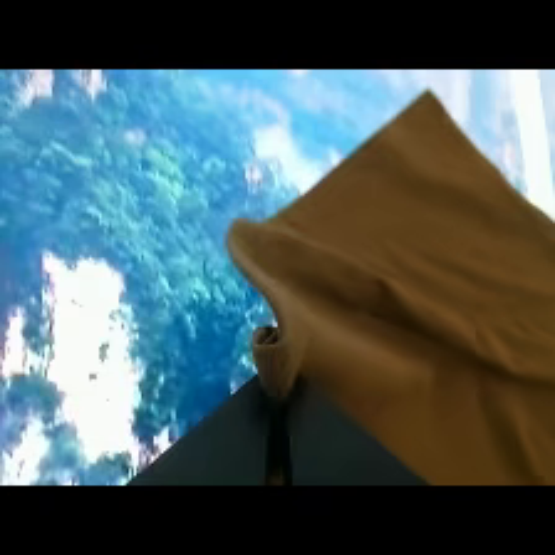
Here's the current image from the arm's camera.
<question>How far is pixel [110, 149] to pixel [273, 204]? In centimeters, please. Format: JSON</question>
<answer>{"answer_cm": 11.7}</answer>
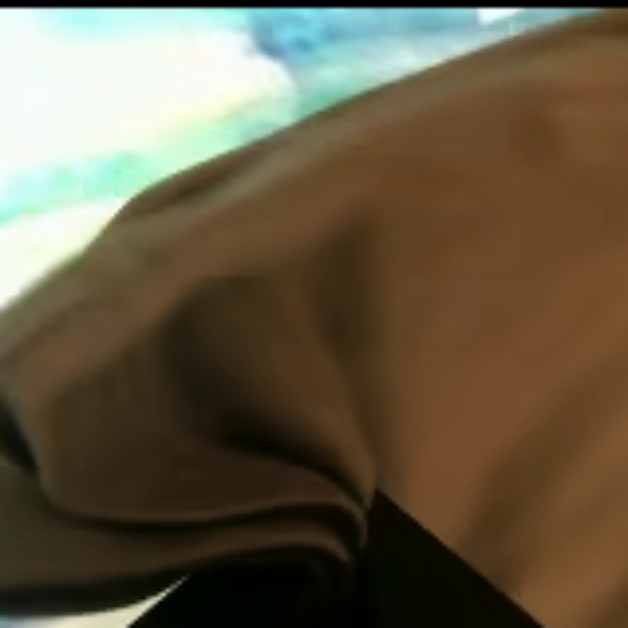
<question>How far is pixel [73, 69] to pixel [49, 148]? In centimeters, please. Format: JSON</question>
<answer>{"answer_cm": 1.3}</answer>
